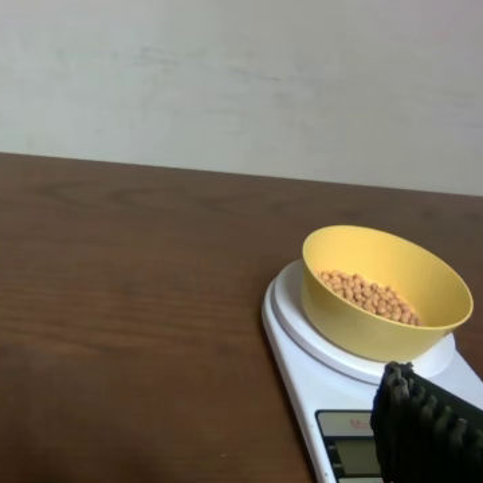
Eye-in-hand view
[INFO] the pale-yellow bowl width across: 0.11 m
[INFO] farther target (the pale-yellow bowl, the white scale): the pale-yellow bowl
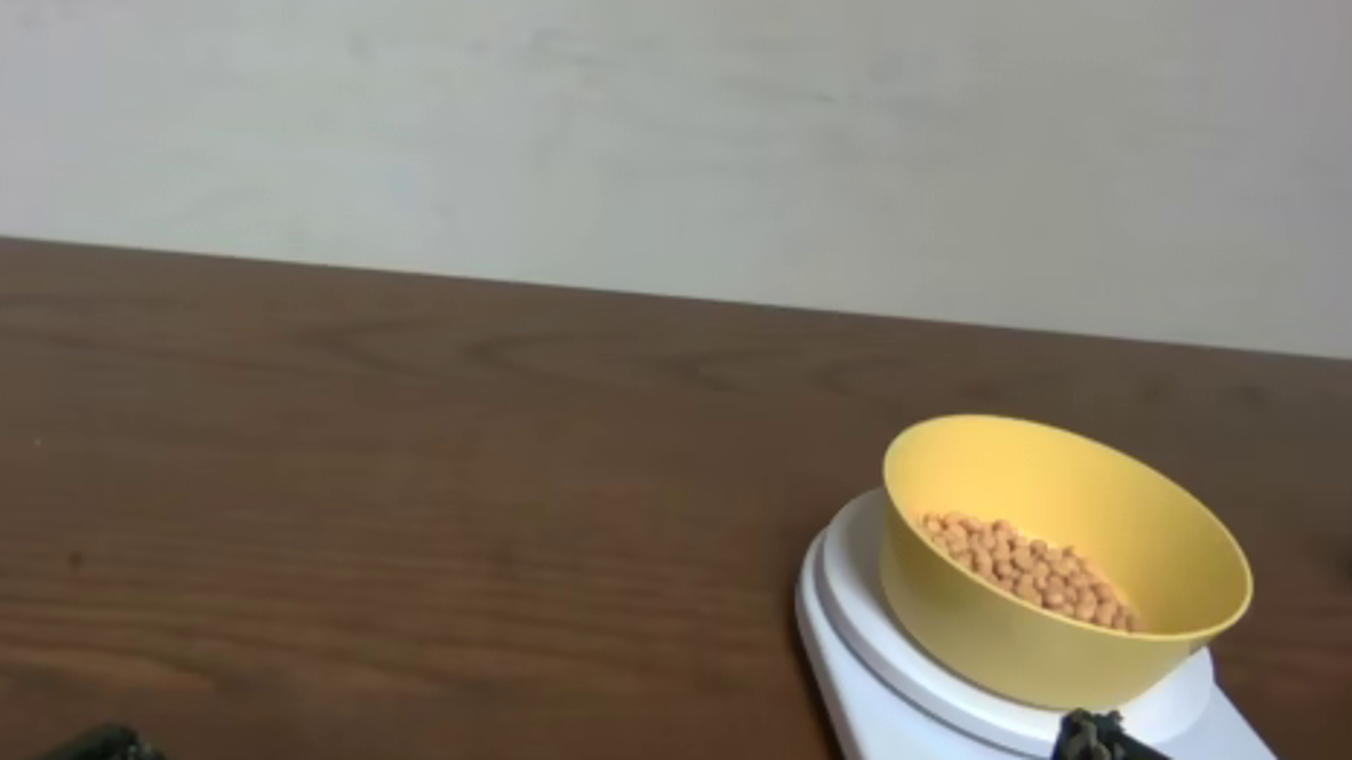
[INFO] farther target (the white scale, the pale-yellow bowl): the pale-yellow bowl
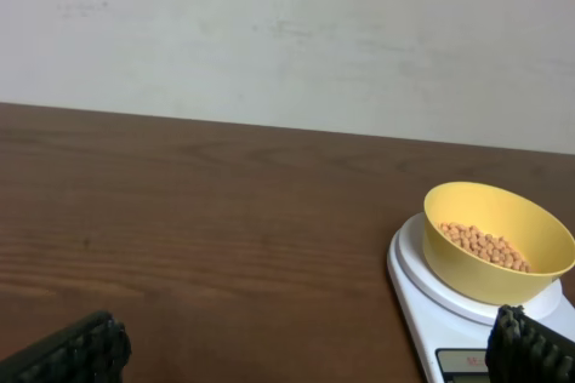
[INFO] farther target (the pale-yellow bowl, the white scale): the pale-yellow bowl
